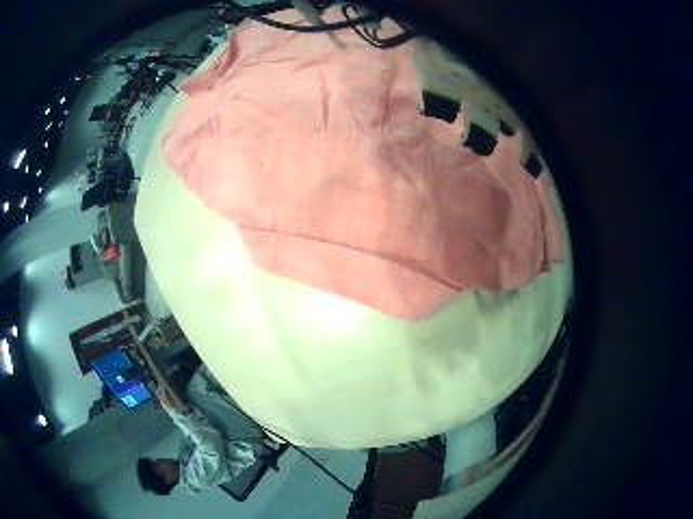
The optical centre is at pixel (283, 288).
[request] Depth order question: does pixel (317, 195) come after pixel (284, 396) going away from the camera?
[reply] no
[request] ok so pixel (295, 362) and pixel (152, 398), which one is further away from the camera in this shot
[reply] pixel (152, 398)
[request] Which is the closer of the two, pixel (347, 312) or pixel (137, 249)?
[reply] pixel (347, 312)
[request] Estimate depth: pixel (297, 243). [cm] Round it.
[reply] 12 centimetres
